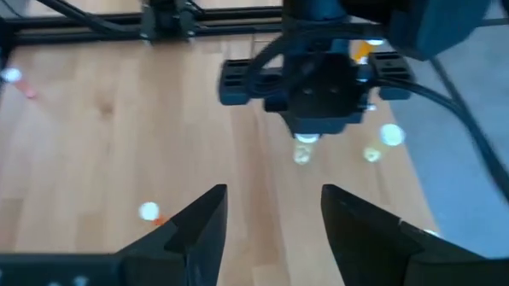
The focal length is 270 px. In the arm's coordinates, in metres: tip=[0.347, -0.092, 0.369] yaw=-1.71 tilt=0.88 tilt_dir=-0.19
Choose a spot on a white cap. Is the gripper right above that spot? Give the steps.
White cap: pixel (393, 133)
Where the gripper would land: (237, 279)
Gap right in the picture ≈ 0.178 m
Gap up in the picture ≈ 0.144 m
Picture right, in the arm's axes = (cos(yaw), sin(yaw)) = (cos(-1.71), sin(-1.71)) = (-0.139, -0.990)
Picture up, in the arm's axes = (-sin(yaw), cos(yaw)) = (0.990, -0.139)
Move = gap right × picture right + gap up × picture up = 0.178 × (-0.139, -0.990) + 0.144 × (0.990, -0.139) = (0.118, -0.196) m
New position = tip + move = (0.347, -0.092) + (0.118, -0.196) = (0.465, -0.288) m
Distance to move = √(0.118² + (-0.196)²) = 0.229 m
Lined up (within 0.02 m)? 0.229 ≥ 0.02, so no
